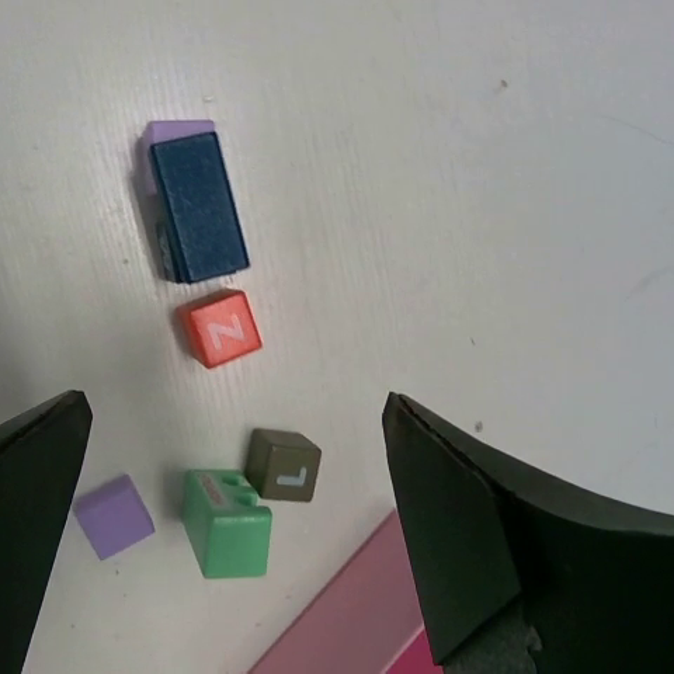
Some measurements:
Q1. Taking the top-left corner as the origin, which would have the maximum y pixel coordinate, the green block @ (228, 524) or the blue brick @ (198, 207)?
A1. The green block

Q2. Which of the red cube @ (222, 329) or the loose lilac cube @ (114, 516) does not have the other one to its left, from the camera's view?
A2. The loose lilac cube

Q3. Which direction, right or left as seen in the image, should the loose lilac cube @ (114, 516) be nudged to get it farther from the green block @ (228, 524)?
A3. Left

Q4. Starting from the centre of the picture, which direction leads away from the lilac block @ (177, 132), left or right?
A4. Right

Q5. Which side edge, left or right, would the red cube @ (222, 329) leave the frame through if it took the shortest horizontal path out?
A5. Left

